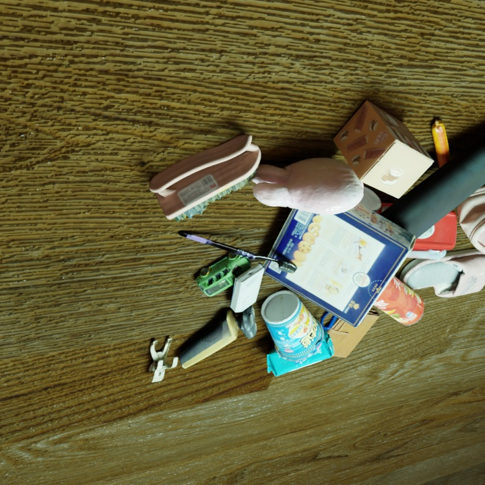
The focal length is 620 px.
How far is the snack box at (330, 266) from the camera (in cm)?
95.7
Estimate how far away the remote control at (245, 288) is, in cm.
100.6
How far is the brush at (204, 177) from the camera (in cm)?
79.3
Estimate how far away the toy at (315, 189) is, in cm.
85.1
